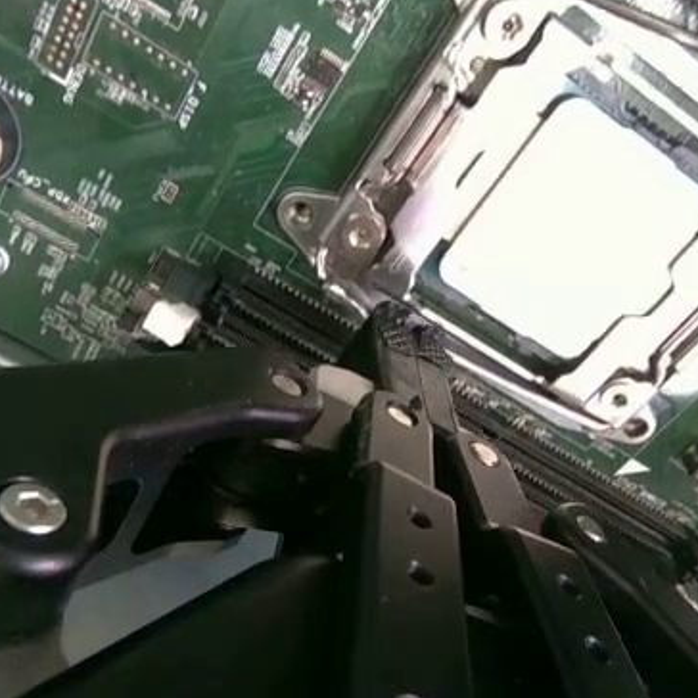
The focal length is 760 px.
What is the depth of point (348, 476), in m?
0.104
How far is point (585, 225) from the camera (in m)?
0.148
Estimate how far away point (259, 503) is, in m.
0.111
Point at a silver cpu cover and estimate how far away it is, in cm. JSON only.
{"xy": [633, 259], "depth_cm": 15.3}
